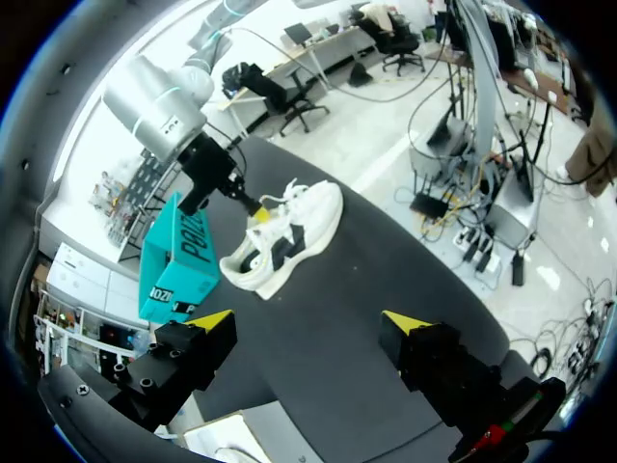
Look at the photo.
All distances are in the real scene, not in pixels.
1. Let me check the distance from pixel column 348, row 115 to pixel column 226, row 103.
1.63m
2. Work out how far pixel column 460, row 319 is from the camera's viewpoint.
0.23m
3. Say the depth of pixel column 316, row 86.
2.76m
